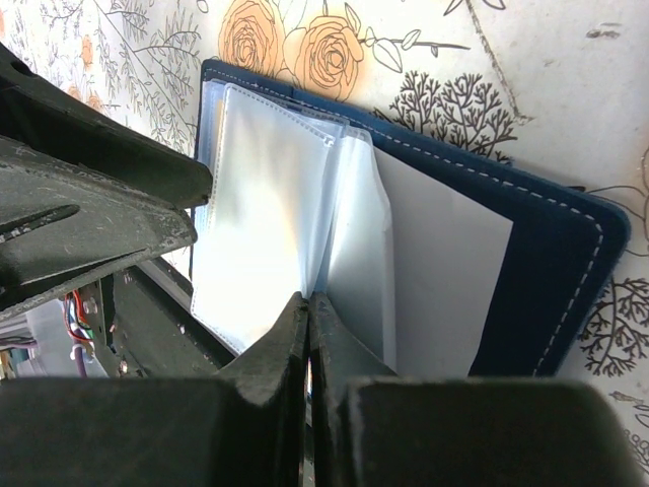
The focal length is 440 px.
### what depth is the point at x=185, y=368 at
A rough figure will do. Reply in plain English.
The distance from the camera to the point at x=185, y=368 is 10 inches.

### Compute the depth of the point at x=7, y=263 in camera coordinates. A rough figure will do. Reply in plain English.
The distance between the lens and the point at x=7, y=263 is 5 inches.

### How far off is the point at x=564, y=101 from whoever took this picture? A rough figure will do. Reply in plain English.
The point at x=564, y=101 appears at a camera distance of 4 inches.

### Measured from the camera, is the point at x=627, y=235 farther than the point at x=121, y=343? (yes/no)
no

